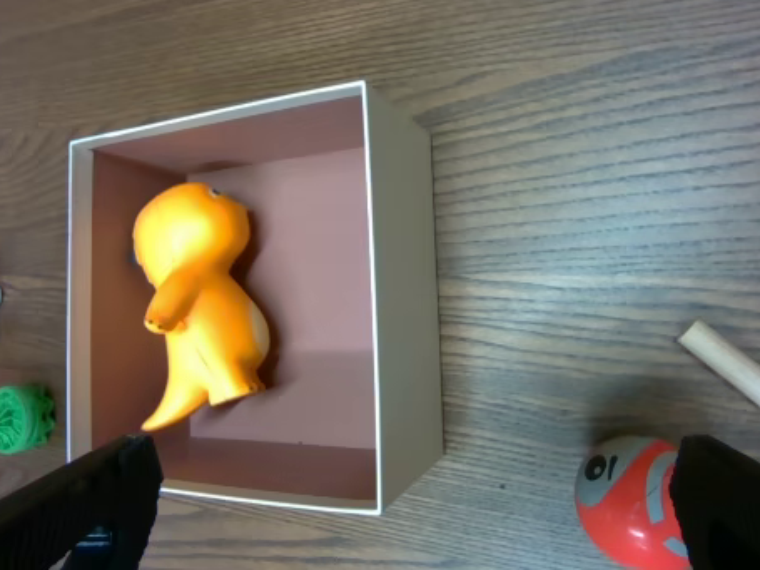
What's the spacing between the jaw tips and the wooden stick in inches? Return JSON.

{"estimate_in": 8.4}

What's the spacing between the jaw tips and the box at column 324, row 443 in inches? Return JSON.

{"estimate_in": 10.3}

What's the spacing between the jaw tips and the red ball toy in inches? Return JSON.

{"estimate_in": 6.9}

